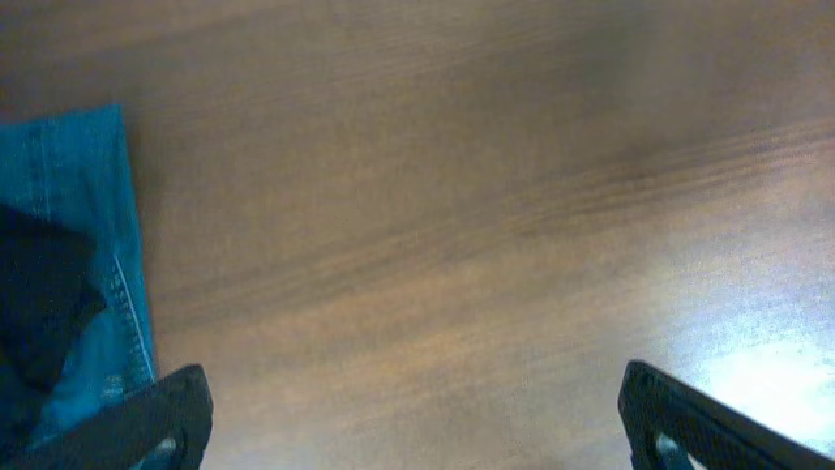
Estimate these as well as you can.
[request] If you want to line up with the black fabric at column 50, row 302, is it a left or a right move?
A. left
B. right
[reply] A
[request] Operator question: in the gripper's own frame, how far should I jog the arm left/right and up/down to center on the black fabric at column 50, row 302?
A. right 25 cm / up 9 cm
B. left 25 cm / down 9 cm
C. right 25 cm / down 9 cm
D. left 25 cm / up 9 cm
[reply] B
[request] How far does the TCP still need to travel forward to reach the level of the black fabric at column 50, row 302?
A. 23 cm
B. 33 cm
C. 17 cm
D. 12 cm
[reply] C
